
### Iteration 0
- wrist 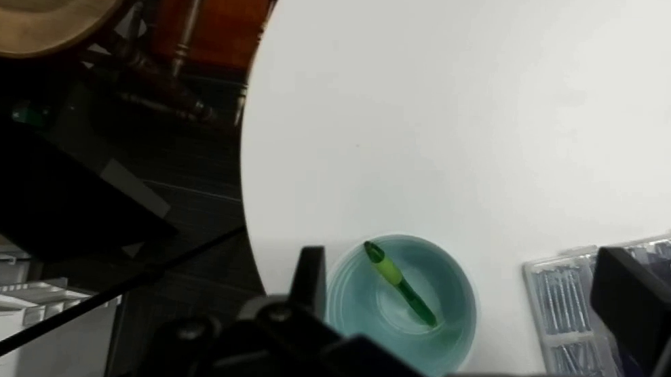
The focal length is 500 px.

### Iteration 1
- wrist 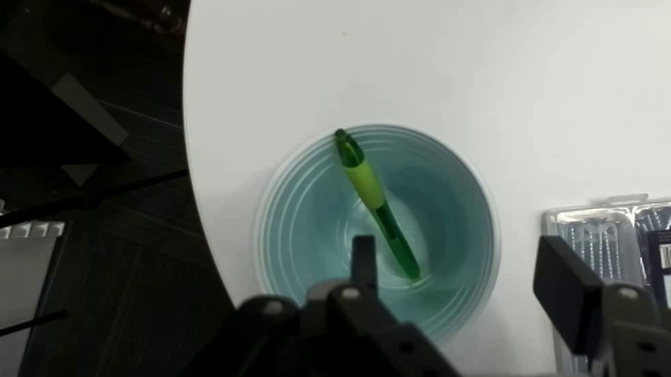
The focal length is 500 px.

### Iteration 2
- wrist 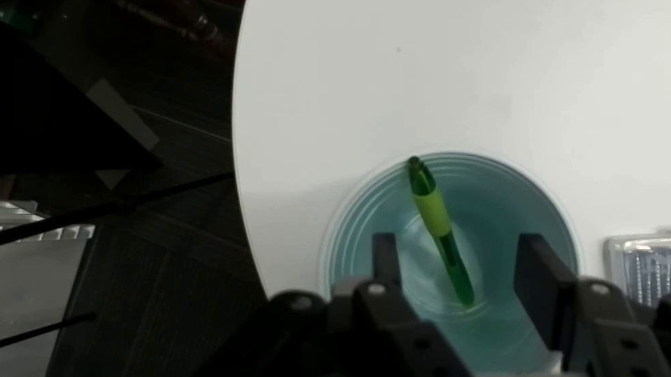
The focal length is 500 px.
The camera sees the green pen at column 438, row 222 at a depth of 7.9 in.
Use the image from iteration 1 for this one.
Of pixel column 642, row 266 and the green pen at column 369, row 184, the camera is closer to the green pen at column 369, row 184.
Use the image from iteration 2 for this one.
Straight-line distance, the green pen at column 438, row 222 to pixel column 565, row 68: 5.8 in.
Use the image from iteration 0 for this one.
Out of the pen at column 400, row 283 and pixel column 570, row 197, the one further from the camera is pixel column 570, row 197.
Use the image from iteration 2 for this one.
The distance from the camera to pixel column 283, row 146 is 12.5 in.
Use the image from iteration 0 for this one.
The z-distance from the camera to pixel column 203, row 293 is 47.4 in.
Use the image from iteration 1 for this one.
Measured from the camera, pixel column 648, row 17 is 11.0 in away.
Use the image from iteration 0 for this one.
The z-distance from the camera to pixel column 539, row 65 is 15.4 in.
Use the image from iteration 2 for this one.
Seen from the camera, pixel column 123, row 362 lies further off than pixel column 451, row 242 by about 35.2 in.
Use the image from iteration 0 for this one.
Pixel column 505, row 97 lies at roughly 15.6 in from the camera.
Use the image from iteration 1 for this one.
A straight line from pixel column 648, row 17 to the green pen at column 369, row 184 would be 8.0 in long.
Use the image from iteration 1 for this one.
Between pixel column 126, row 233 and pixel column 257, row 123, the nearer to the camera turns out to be pixel column 257, row 123.
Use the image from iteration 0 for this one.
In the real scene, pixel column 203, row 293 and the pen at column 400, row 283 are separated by 38.2 in, point to point.
